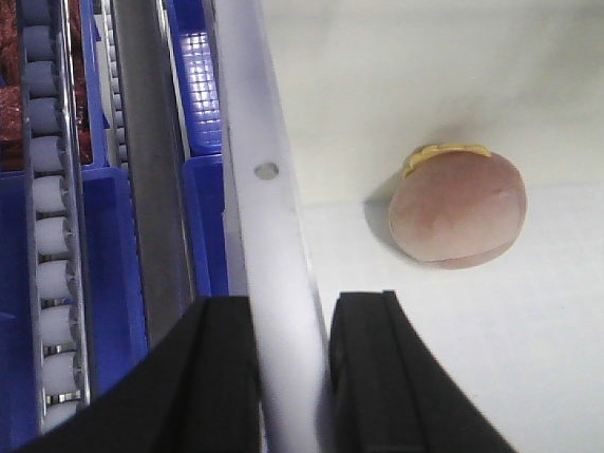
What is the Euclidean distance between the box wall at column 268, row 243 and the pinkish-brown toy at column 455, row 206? 8.9 inches
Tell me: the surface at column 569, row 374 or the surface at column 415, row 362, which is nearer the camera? The surface at column 415, row 362
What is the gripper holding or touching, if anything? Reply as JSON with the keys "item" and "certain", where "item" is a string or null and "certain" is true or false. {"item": "a pale rod running between the black fingers, which may be part of the gripper", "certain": false}
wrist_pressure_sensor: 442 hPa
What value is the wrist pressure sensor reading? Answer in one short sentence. The wrist pressure sensor reads 442 hPa.
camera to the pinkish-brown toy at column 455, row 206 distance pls 12.5 inches
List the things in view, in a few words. pinkish lump with yellow edge, white surface, blue crates, metal rollers, pale rod, black gripper fingers
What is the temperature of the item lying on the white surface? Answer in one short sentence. I can't tell its temperature from a photo.
